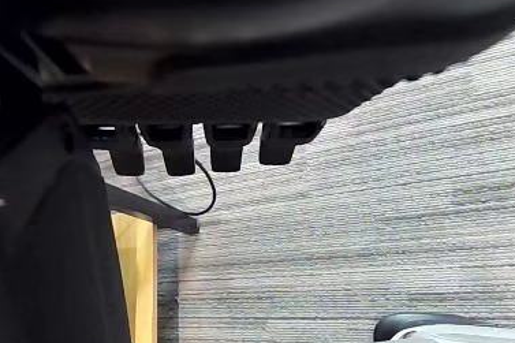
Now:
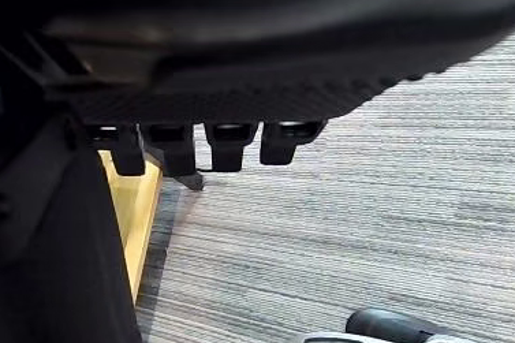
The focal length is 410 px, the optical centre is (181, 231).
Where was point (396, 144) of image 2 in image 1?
[375, 147]
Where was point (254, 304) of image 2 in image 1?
[276, 334]
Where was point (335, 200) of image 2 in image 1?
[330, 214]
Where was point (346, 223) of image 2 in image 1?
[346, 234]
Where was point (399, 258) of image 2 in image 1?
[409, 258]
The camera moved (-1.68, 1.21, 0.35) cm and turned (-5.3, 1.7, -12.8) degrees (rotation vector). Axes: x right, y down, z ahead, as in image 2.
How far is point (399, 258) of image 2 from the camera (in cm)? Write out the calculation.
Match in image 1: (409, 258)
Lens distortion: small
Corrected for the turn = (409, 258) rotated by (5.3, -1.7, 12.8) degrees = (385, 268)
Shift in x = 385 − 399 = -14 px
Pixels from centre = 385 − 181 = 204 px
Depth = (focal length × move right − pixels from centre × move ahead) ÷ shift = (410 × (-1.68) − 204 × 0.35) ÷ (-14) = (-688.8 − 71.4) ÷ (-14) = -760.2 ÷ (-14) = 54.3 cm
